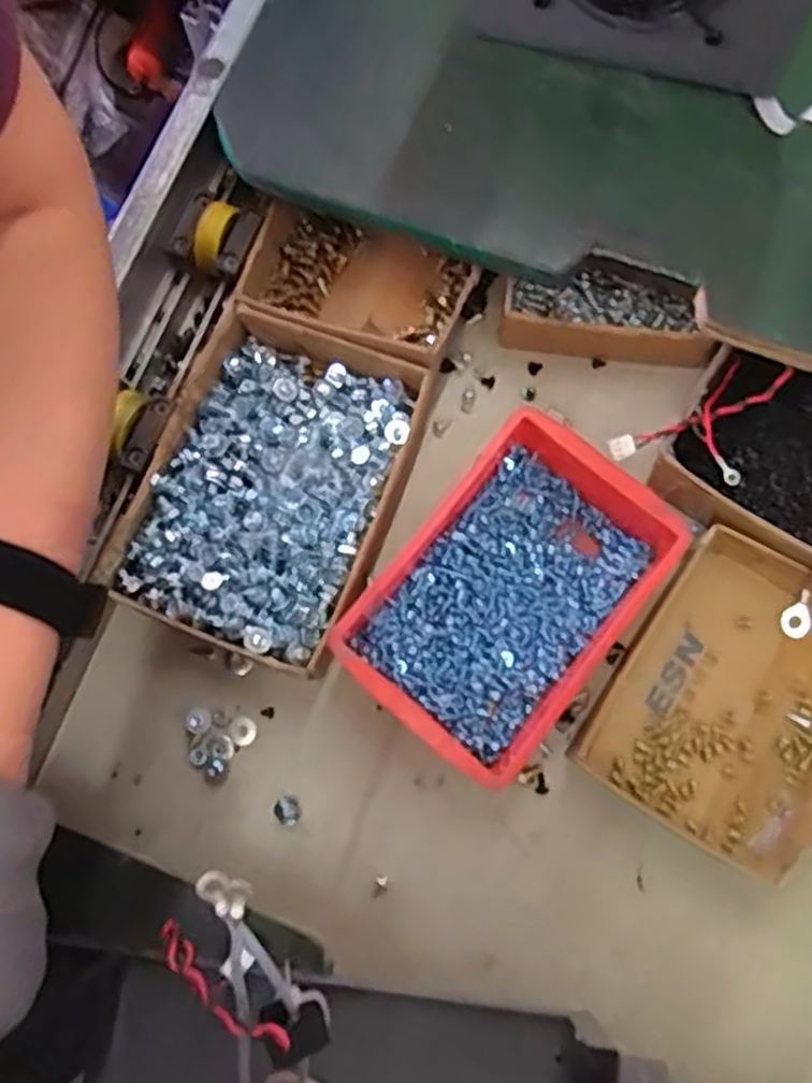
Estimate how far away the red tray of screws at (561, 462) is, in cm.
51.0
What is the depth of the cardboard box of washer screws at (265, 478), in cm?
53.4
